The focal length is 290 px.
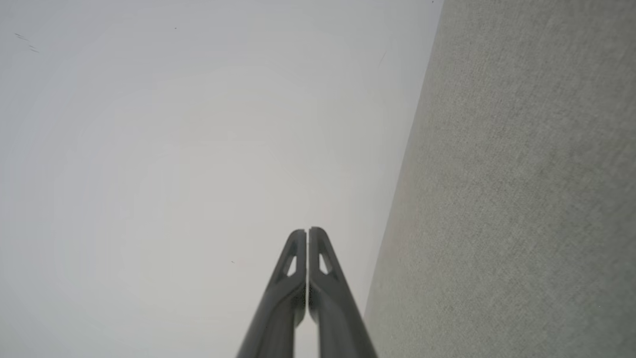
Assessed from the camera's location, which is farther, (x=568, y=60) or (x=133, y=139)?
(x=133, y=139)

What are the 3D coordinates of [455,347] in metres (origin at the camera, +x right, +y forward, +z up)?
(0.115, 0.243, -0.142)

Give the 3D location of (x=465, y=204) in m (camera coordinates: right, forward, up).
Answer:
(0.116, 0.235, -0.021)

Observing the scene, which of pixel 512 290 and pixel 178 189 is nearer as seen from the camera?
pixel 512 290

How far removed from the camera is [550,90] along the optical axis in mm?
161

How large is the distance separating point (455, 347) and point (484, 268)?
83 millimetres

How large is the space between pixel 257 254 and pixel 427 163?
0.481m

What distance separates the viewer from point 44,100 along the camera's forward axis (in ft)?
1.506

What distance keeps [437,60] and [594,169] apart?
0.708ft

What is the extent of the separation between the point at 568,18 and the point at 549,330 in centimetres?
16.3

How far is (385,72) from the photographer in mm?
538

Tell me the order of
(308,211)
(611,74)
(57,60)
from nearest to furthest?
(611,74), (57,60), (308,211)

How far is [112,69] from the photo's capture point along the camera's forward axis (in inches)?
17.98

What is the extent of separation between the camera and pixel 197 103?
508 millimetres

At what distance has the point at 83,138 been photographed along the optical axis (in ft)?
1.628

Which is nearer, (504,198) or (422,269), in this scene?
(504,198)

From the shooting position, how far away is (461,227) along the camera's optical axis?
0.783 feet

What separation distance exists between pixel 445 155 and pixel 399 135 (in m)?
0.336

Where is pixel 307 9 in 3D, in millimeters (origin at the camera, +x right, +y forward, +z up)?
(-19, 484, 283)

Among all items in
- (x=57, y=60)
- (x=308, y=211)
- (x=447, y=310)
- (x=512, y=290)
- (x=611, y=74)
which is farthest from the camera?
(x=308, y=211)

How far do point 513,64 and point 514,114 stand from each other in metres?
0.033

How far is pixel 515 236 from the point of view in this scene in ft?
0.594

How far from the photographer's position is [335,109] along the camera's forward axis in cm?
56.5
